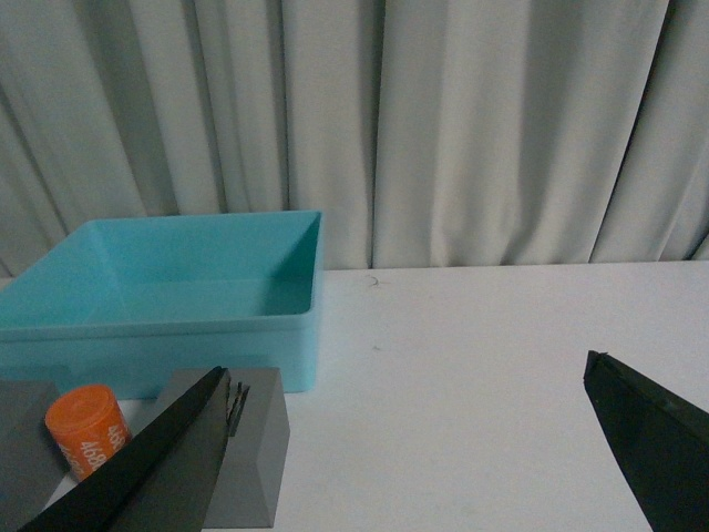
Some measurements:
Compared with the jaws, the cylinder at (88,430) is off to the left.
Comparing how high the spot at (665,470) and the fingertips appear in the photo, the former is lower.
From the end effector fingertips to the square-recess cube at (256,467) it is 225 mm.
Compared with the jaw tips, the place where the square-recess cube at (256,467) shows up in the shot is lower.
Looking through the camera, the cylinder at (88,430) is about 315 mm away.
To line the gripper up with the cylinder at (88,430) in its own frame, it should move 201 mm left and 187 mm down.
